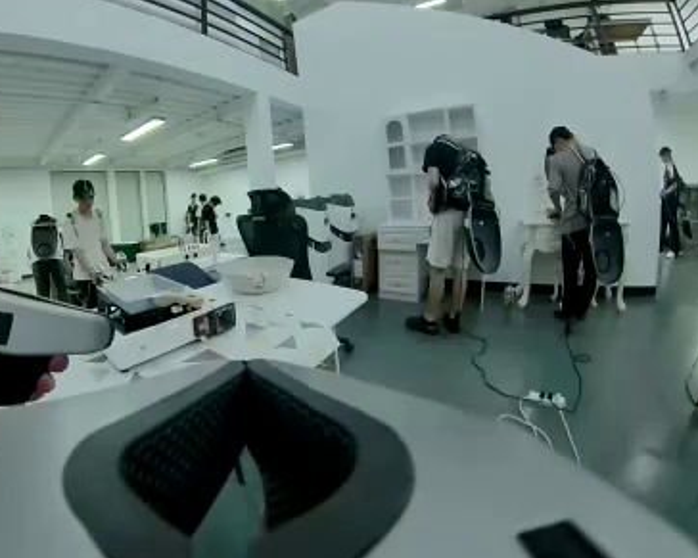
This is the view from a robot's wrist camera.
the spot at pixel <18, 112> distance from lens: 157.6 centimetres
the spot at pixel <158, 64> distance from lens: 156.7 centimetres
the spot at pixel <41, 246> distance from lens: 153.1 centimetres
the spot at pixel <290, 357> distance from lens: 64.8 centimetres
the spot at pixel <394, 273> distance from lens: 295.5 centimetres
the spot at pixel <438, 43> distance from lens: 247.3 centimetres
